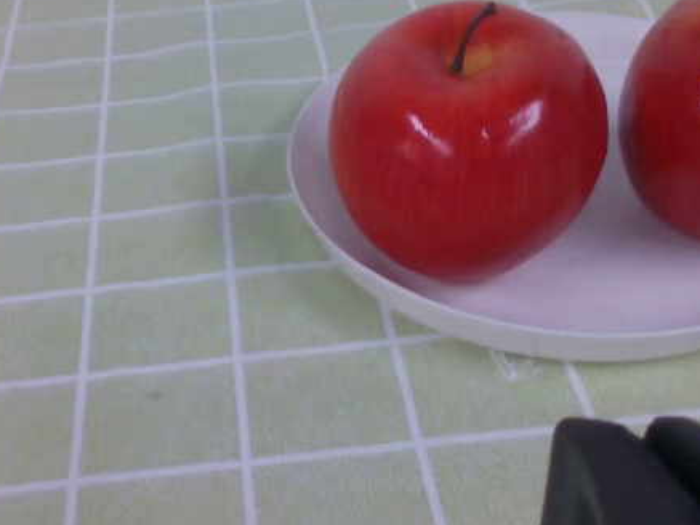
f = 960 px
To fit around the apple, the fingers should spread 0.081 meters.
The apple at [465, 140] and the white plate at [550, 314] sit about 0.069 meters from each other.
